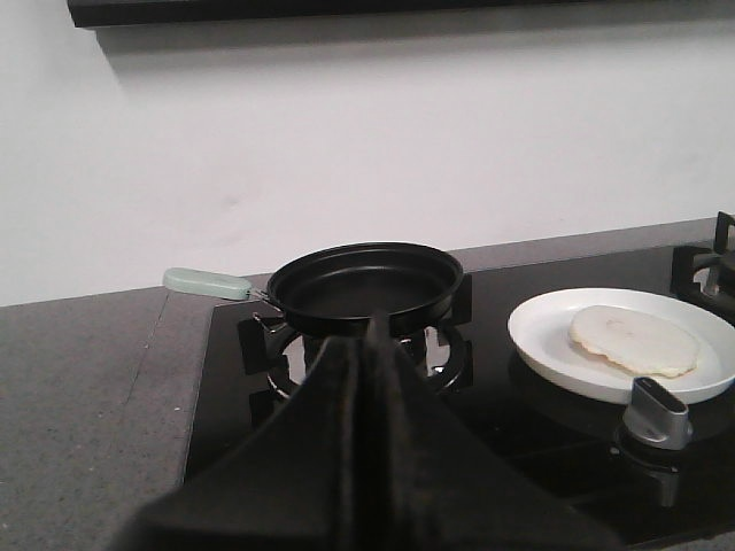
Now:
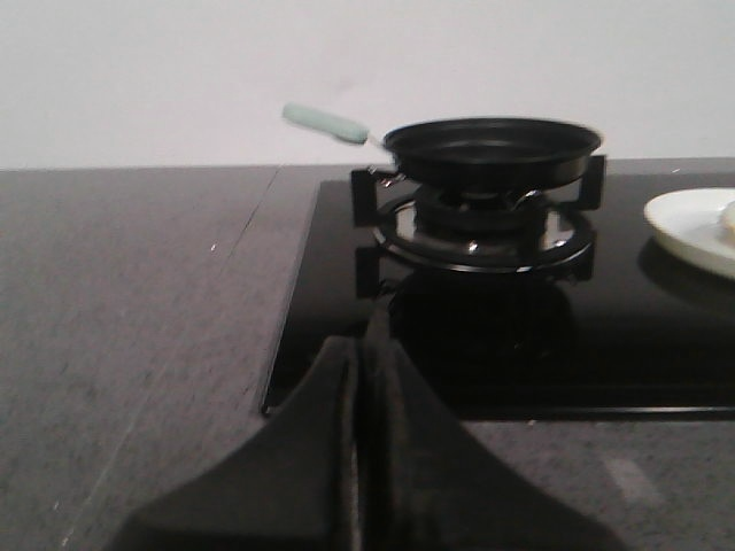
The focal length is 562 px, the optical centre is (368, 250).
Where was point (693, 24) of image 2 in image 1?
[533, 128]
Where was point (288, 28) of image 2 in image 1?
[164, 159]
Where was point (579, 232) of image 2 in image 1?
[454, 351]
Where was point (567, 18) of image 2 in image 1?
[426, 132]
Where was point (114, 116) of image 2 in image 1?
out of view
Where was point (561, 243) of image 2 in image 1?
[439, 370]
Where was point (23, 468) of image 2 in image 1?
out of view
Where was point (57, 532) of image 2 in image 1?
out of view
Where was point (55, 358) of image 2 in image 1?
out of view
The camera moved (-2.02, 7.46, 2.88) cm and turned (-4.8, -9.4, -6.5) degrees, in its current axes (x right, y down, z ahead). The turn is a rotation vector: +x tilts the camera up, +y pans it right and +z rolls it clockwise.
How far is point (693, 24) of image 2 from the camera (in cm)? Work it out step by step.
In image 1: (533, 128)
Lens distortion: small
Without the rotation = (533, 128) rotated by (4.8, 9.4, 6.5) degrees = (661, 94)
Shift in y = 94 − 24 = 70 px
Pixels from centre = 94 − 250 = -156 px
Depth = (focal length × move down − pixels from centre × move ahead) ÷ shift = (562 × 7.46 − (-156) × 2.88) ÷ 70 = (4192.52 − (-449.28)) ÷ 70 = 4641.8 ÷ 70 = 66.3 cm
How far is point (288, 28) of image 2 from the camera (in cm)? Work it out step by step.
In image 1: (164, 159)
Lens distortion: small
Without the rotation = (164, 159) rotated by (4.8, 9.4, 6.5) degrees = (274, 98)
Shift in y = 98 − 28 = 70 px
Pixels from centre = 98 − 250 = -152 px
Depth = (focal length × move down − pixels from centre × move ahead) ÷ shift = (562 × 7.46 − (-152) × 2.88) ÷ 70 = (4192.52 − (-437.76)) ÷ 70 = 4630.28 ÷ 70 = 66.1 cm
